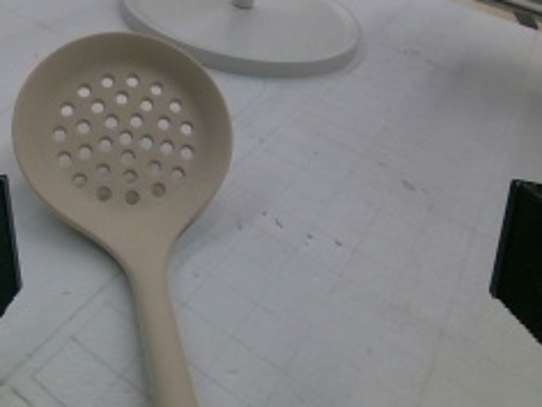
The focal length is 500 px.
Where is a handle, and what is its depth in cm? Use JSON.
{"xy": [173, 387], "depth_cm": 17.5}
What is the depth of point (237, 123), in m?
0.317
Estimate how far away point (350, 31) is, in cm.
42.7
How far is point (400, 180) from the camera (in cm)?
29.6
